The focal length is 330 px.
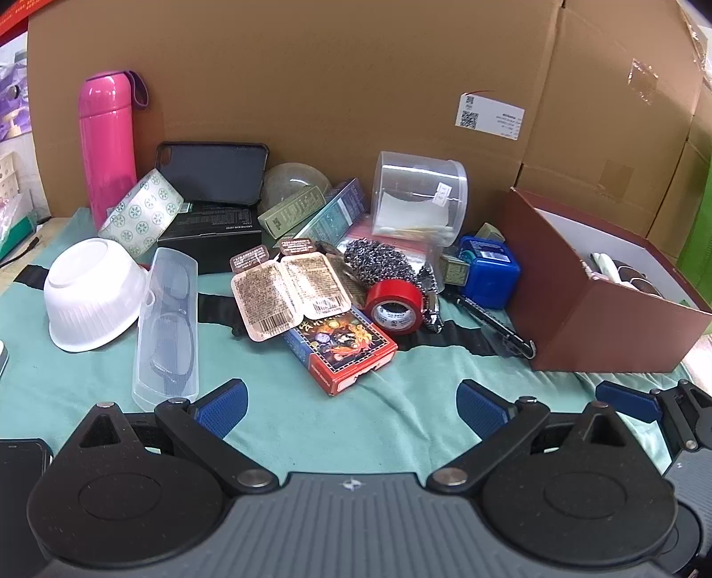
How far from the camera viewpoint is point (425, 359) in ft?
0.822

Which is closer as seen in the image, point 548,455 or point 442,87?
point 548,455

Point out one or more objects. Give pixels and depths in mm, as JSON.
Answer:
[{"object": "silver steel scouring ball", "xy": [378, 262], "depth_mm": 279}, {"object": "pale green cloth", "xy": [276, 427], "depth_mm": 194}, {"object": "brown open cardboard box", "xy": [592, 320], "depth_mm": 219}, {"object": "upturned white plastic bowl", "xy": [91, 293], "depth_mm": 193}, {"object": "blue plastic cube", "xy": [489, 271], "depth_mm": 293}, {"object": "tall pink flask", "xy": [106, 142], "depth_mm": 243}]

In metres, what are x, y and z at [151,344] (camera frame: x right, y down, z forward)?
(-0.128, 0.027, 0.184)

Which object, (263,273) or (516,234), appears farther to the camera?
(516,234)

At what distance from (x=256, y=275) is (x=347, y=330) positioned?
83 millimetres

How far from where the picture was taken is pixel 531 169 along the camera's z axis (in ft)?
1.101

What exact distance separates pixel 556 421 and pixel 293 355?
0.626 feet

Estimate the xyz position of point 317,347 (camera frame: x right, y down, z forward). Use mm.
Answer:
(-22, 31, 226)

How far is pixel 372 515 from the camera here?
50mm

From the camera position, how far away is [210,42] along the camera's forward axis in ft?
0.763

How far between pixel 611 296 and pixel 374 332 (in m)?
0.194

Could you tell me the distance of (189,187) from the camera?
1.022ft

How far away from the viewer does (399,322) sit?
0.263m

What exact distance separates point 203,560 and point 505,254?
333 millimetres

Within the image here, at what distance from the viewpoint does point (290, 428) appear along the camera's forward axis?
195 mm

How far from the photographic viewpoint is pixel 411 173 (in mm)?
278

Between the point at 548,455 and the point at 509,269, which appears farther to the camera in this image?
the point at 509,269
